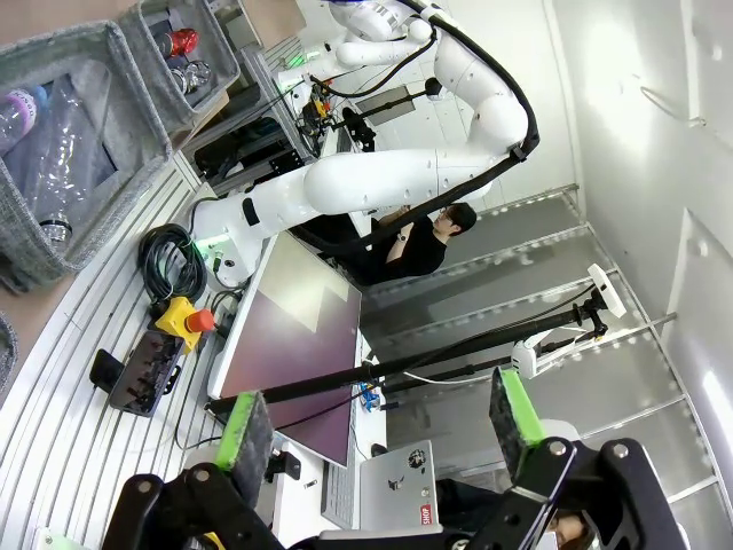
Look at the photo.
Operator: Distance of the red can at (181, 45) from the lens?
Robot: It's 60.6 cm away.
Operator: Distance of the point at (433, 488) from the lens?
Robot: It's 92.2 cm away.
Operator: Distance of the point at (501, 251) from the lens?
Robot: It's 363.2 cm away.
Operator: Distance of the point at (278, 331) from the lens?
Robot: It's 95.9 cm away.
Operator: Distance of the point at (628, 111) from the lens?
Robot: It's 218.5 cm away.
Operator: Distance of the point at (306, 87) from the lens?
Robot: It's 173.3 cm away.
